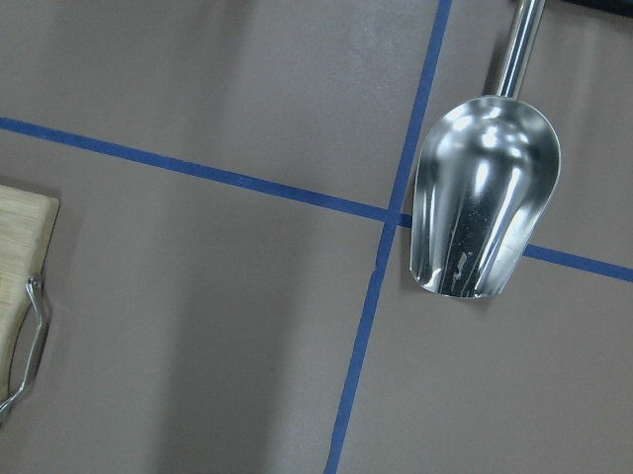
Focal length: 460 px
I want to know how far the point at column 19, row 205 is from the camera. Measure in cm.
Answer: approx. 35 centimetres
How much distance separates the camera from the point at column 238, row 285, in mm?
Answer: approx. 360 millimetres
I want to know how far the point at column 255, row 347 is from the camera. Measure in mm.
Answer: approx. 358 millimetres
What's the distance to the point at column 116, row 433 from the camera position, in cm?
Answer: approx. 36 centimetres
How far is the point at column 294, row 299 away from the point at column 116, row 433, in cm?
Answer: approx. 17 centimetres
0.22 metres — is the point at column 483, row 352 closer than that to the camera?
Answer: no
